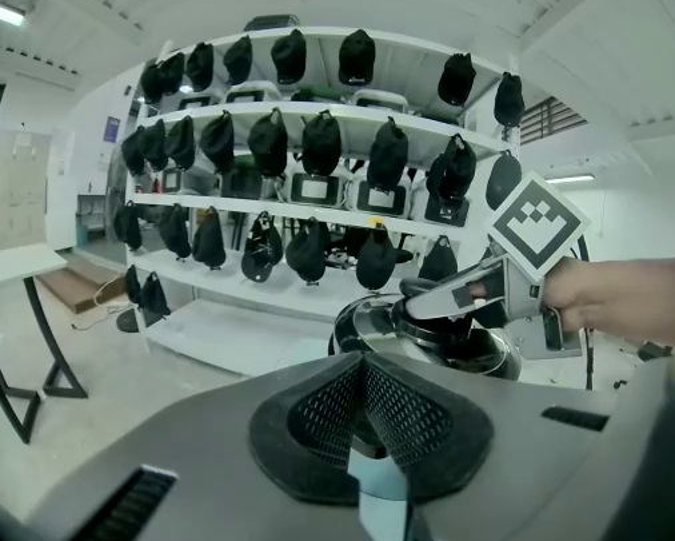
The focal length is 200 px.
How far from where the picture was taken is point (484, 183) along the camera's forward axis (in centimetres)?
83.9

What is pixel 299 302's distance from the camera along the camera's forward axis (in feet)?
2.895

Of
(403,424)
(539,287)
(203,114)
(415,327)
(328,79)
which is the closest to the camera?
(403,424)

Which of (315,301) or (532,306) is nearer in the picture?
(532,306)

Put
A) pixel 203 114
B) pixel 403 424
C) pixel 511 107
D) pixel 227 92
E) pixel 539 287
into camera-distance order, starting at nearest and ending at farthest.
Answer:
pixel 403 424 < pixel 539 287 < pixel 511 107 < pixel 203 114 < pixel 227 92

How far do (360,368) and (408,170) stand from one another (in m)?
1.438

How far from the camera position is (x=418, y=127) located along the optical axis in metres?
0.631

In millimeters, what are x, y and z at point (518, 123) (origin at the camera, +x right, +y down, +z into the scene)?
(765, -624, 533)

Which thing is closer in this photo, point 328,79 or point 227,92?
point 227,92

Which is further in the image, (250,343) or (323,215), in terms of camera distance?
(250,343)

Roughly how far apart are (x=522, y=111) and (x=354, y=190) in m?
0.850

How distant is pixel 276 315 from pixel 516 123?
1.874m

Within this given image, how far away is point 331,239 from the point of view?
2.169 metres

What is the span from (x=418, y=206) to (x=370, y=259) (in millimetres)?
443

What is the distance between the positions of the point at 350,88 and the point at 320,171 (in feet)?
2.563

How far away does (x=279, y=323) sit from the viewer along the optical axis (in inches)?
57.58

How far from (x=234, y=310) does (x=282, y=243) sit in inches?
40.13

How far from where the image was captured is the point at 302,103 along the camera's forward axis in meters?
0.650

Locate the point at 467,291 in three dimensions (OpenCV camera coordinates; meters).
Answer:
(0.119, 0.022, 0.164)

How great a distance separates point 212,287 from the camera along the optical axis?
0.909m

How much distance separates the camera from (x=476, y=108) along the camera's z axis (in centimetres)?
84.6

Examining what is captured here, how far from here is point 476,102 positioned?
0.809 metres

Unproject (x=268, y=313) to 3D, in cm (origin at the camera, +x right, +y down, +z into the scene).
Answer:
(-54.6, 34.1, 158.1)
